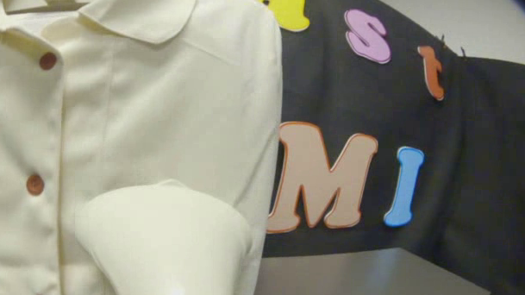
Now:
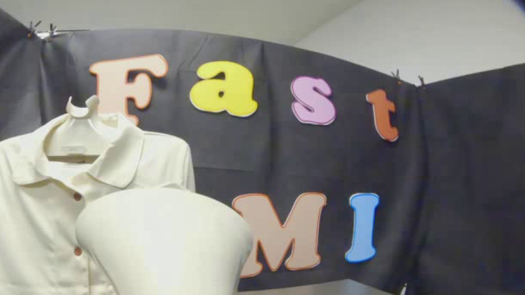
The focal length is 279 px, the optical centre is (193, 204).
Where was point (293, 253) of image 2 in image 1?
[335, 206]
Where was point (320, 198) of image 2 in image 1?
[372, 143]
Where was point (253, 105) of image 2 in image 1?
[304, 22]
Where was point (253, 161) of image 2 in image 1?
[304, 84]
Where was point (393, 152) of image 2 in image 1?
[438, 112]
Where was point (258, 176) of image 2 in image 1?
[309, 102]
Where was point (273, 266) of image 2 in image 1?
[312, 220]
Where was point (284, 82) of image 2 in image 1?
[336, 9]
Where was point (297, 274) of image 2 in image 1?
[334, 234]
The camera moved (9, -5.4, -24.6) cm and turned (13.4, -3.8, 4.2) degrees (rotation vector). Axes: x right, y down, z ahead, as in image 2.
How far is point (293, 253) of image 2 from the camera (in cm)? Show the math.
Same point in image 1: (335, 206)
Lens distortion: too large to triangulate
Depth ≈ 87.7 cm
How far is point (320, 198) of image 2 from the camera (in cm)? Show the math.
Same point in image 1: (372, 143)
Lens distortion: too large to triangulate
Depth ≈ 88.4 cm
